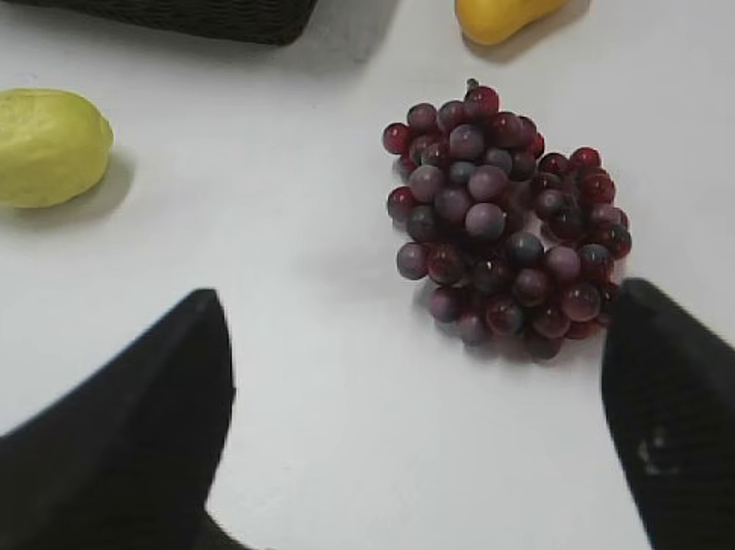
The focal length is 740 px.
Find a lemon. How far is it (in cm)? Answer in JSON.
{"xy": [26, 149], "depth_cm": 41.7}
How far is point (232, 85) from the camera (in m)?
0.512
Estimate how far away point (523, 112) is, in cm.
48.2
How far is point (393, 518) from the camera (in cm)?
33.2
